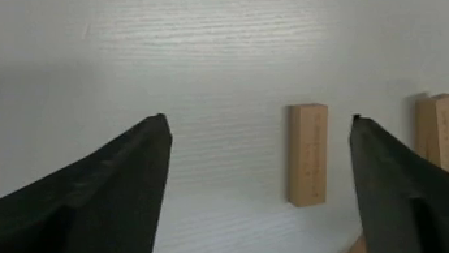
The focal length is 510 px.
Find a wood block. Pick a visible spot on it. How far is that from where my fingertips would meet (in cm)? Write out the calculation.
Where the fingertips would meet: at (256, 128), depth ≈ 14.9 cm
Wood block: at (307, 119), depth ≈ 37.3 cm
Forward = object depth − fingertip depth = 37.3 − 14.9 = 22.4 cm
Right of the fingertips ≈ 2.7 cm
Down from the fingertips ≈ 2.1 cm
Total distance = √(forward² + right² + down²) = √(22.4² + 2.7² + 2.1²) = 22.7 cm
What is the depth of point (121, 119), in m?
0.321
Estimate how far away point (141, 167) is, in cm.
12.0
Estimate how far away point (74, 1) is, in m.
0.303
